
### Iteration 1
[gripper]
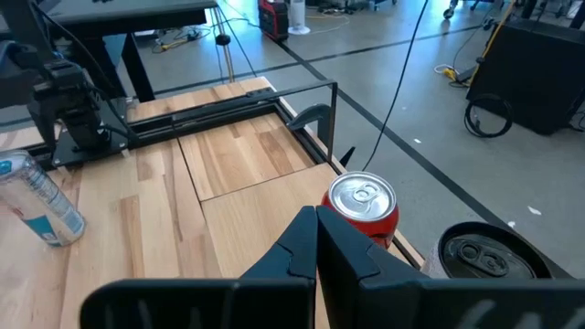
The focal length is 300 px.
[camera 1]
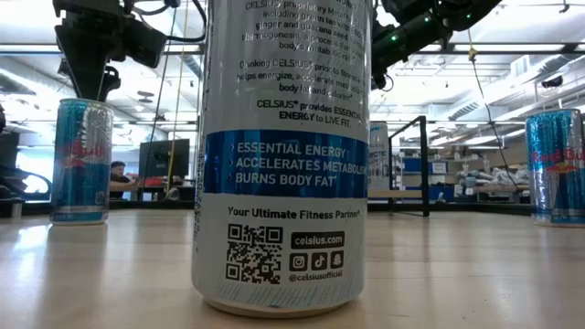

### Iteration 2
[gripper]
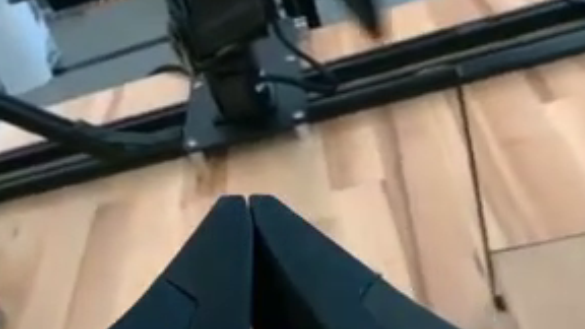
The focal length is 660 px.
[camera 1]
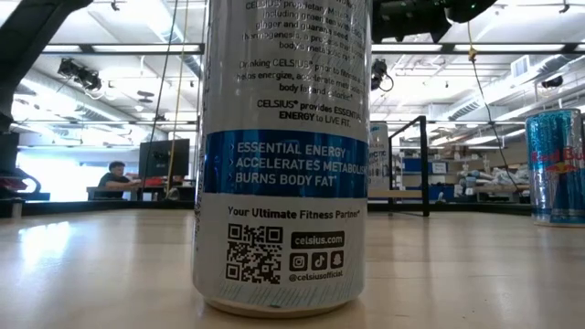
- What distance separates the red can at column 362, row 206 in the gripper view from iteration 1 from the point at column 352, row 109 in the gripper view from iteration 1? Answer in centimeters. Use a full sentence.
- distance from the red can at column 362, row 206 in the gripper view from iteration 1 to the point at column 352, row 109 in the gripper view from iteration 1 is roughly 214 cm
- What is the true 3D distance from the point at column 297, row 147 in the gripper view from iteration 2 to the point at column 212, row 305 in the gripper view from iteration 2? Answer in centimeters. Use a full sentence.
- The actual distance between the point at column 297, row 147 in the gripper view from iteration 2 and the point at column 212, row 305 in the gripper view from iteration 2 is close to 56 cm.
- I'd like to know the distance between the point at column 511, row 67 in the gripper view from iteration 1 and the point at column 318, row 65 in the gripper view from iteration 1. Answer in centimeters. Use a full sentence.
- The estimated distance from the point at column 318, row 65 in the gripper view from iteration 1 to the point at column 511, row 67 in the gripper view from iteration 1 is 158 cm.
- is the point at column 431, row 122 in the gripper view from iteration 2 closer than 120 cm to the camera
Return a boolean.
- true
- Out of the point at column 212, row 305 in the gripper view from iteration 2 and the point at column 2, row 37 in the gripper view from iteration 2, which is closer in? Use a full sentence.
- Comparing how far the point at column 212, row 305 in the gripper view from iteration 2 and the point at column 2, row 37 in the gripper view from iteration 2 are from the camera, the nearer is the point at column 212, row 305 in the gripper view from iteration 2.
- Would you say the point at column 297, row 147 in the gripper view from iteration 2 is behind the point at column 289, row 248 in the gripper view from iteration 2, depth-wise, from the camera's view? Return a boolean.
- true
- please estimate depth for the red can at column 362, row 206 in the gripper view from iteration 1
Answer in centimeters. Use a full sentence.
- The red can at column 362, row 206 in the gripper view from iteration 1 lies at roughly 23 cm from the camera.
